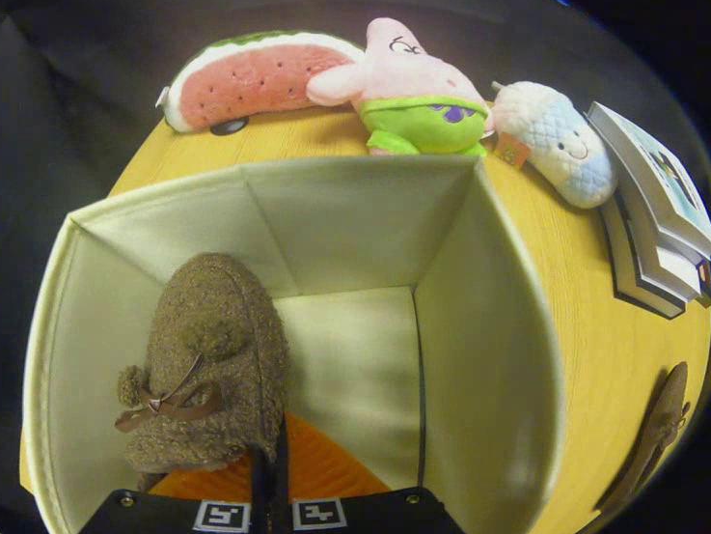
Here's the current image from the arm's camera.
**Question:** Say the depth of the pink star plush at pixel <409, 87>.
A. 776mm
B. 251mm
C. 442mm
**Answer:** B

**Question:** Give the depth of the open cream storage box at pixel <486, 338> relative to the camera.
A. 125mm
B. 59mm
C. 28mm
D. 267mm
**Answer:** A

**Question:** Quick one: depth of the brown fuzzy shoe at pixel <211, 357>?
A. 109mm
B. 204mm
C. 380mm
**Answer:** A

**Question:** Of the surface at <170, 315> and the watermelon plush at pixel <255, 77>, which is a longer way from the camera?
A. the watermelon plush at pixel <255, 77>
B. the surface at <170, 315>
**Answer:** A

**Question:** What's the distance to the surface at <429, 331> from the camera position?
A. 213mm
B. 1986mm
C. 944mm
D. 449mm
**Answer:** A

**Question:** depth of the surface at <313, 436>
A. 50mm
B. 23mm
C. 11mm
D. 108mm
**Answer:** D

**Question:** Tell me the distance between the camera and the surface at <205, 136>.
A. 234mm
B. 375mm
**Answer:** B

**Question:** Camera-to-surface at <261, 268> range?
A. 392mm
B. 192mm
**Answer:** B

